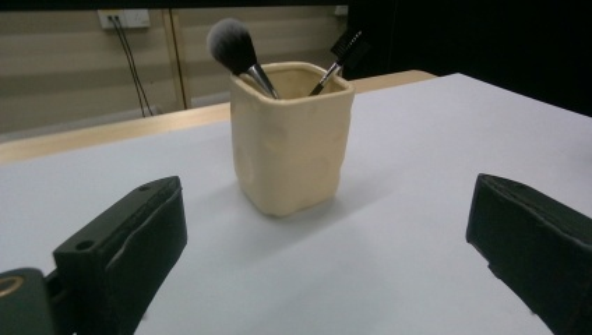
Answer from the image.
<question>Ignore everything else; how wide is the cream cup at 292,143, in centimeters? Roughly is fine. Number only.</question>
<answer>10</answer>
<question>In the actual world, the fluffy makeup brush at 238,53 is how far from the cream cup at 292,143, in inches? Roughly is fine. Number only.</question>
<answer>3</answer>
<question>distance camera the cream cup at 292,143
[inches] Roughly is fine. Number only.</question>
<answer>9</answer>
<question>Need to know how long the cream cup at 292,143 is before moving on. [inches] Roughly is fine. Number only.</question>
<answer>5</answer>
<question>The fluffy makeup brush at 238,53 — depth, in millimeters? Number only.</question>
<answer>222</answer>
